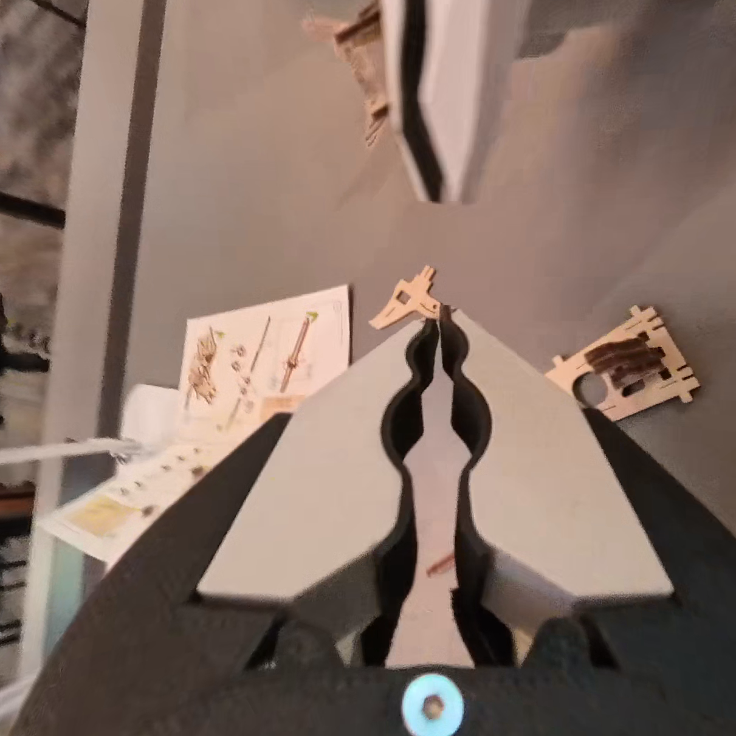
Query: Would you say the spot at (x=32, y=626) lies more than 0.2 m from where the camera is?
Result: yes
